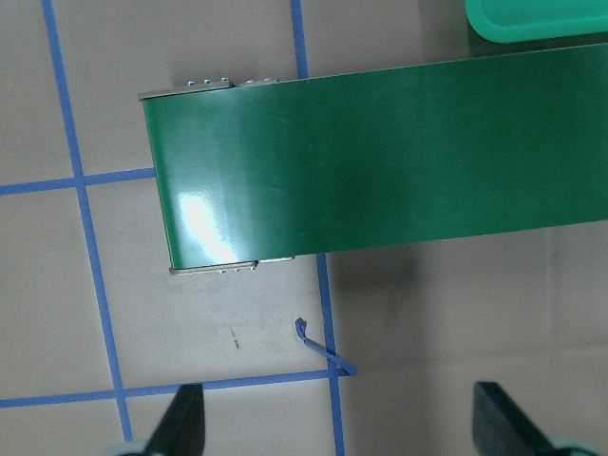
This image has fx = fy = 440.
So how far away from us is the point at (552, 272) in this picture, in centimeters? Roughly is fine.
Around 46 cm.

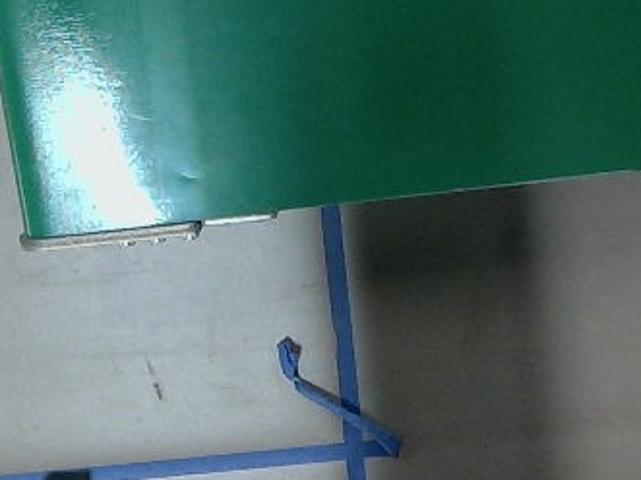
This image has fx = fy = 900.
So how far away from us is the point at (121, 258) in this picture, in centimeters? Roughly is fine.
Around 47 cm.

